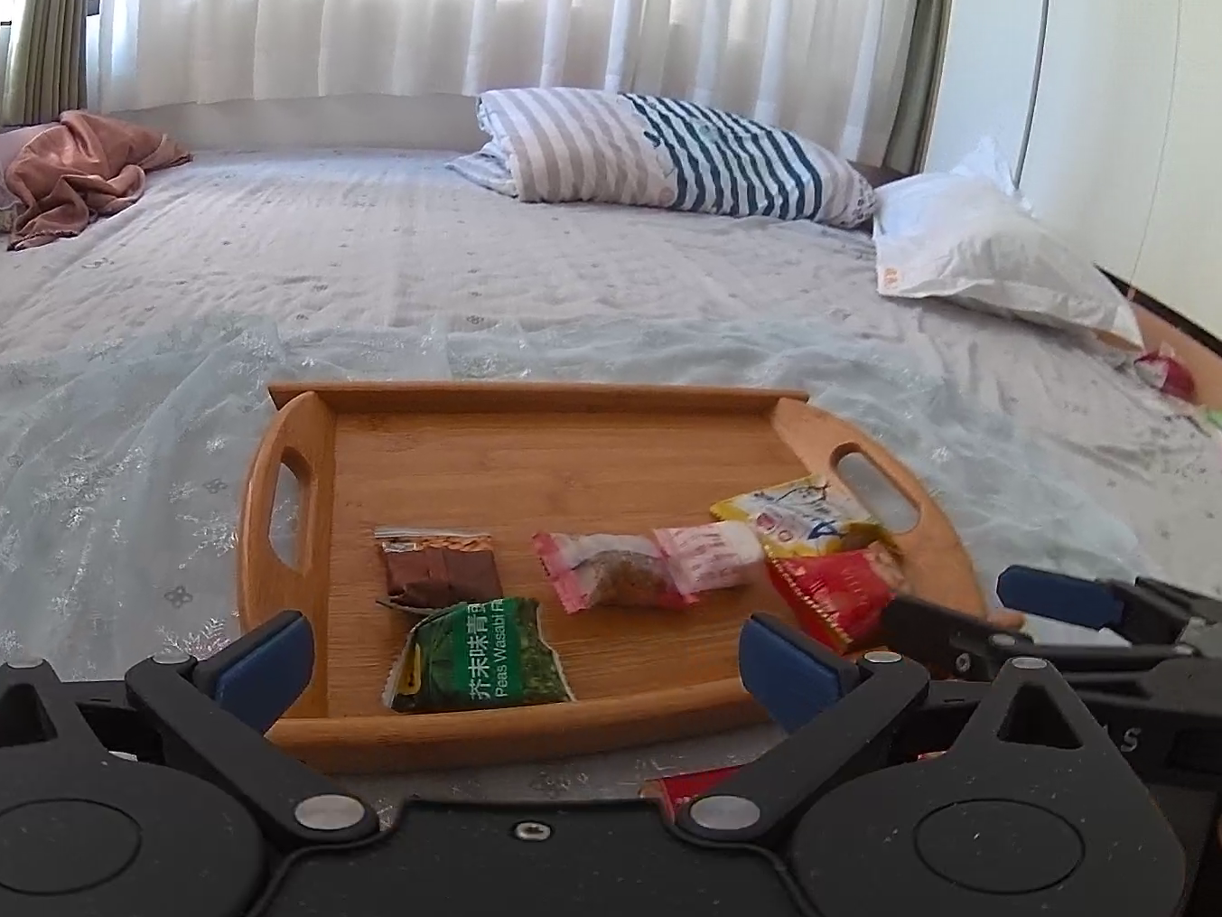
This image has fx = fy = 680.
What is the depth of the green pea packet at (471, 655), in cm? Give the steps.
Real size ≈ 5.8 cm
Edges: (397, 662), (550, 648)
Size in the image = √((550 − 397)² + (662 − 648)²) = 154 px
Depth = focal length × real size / size in the image = 680 × 5.8 / 154 = 25.6 cm
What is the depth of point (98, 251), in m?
0.71
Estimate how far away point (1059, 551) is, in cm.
37.6
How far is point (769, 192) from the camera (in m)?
1.29
